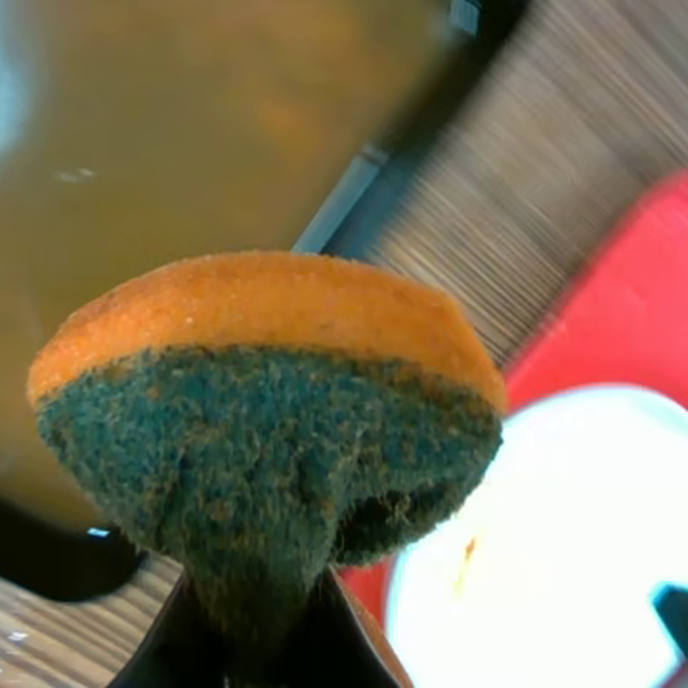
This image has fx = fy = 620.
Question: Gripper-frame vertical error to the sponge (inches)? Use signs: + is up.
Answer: 1.5

